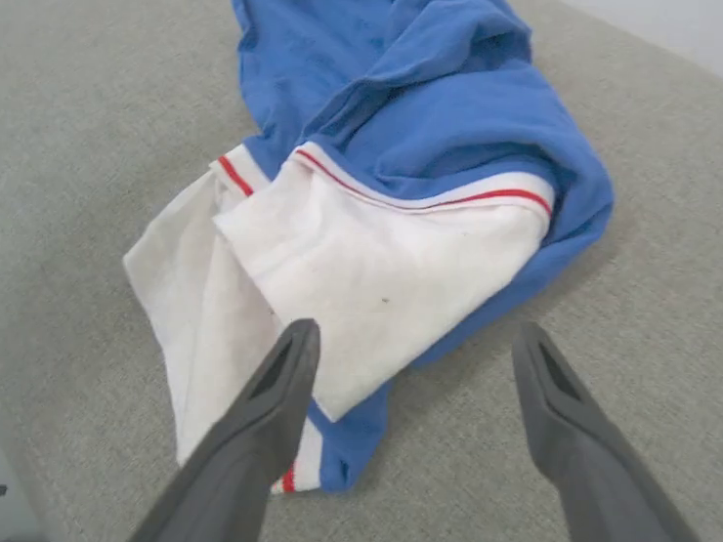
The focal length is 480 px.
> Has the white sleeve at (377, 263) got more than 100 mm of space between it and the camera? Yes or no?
yes
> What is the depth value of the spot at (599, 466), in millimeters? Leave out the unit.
67
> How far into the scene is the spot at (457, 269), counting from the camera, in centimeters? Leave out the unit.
17.2
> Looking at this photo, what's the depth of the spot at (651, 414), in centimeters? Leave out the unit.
17.3
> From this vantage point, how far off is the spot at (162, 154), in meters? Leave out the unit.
0.275
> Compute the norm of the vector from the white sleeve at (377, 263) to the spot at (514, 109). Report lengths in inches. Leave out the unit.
4.0
